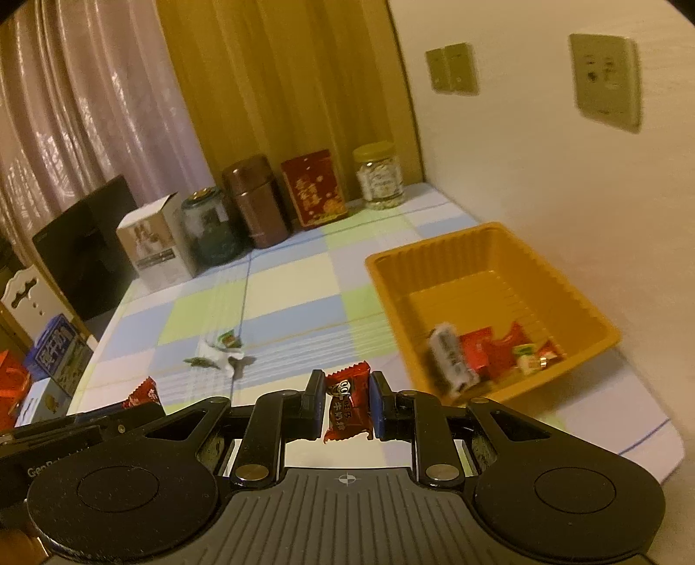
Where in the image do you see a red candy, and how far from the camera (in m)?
(349, 404), 0.130 m

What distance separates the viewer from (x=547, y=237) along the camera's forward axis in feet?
1.268

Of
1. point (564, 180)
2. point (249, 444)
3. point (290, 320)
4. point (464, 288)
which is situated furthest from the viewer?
point (290, 320)

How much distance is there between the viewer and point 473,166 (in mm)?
531

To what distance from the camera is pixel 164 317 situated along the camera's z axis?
0.594 meters

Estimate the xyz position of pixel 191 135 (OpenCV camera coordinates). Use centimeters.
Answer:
(-74.3, -79.3, 128.4)

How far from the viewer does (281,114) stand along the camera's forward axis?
2.106 feet

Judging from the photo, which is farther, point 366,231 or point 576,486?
point 366,231

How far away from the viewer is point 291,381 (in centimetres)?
39.6

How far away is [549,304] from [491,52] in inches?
13.96

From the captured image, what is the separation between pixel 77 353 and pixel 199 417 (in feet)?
3.774

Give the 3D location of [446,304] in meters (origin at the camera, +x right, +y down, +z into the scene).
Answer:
(0.136, 0.005, 0.430)

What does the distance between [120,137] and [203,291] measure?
1.316 meters

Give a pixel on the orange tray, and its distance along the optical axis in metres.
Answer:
(491, 237), 0.440 metres

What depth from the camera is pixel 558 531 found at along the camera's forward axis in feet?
0.116

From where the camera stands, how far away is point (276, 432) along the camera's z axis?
0.072 metres

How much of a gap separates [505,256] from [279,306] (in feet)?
1.180

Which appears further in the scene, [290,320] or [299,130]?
[299,130]

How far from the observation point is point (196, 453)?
0.197ft
